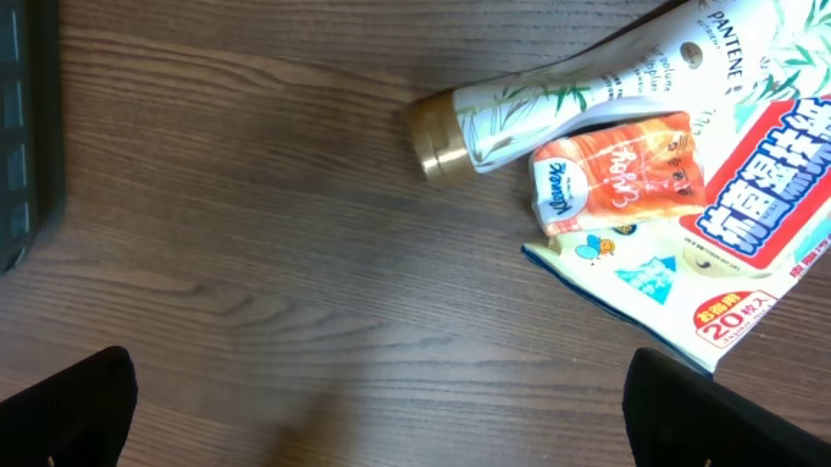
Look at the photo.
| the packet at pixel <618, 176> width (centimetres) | 4.9 |
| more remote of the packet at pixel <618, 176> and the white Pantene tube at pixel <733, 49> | packet |
